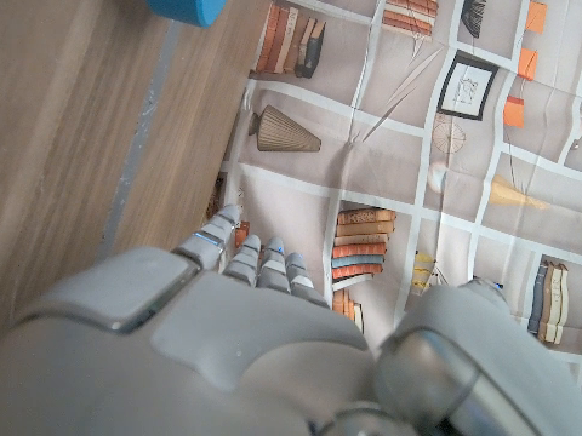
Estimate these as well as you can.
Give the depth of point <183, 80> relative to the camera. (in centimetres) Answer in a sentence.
Point <183, 80> sits 27 cm from the camera.
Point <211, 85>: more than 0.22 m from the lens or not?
Yes
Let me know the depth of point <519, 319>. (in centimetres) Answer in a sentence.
The distance between the lens and point <519, 319> is 54 cm.
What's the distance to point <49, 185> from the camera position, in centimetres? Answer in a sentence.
Point <49, 185> appears at a camera distance of 16 cm.
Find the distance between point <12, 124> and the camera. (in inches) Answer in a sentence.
Point <12, 124> has a depth from the camera of 5 in.
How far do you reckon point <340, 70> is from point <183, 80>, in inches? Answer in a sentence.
The estimated distance from point <183, 80> to point <340, 70> is 13 in.
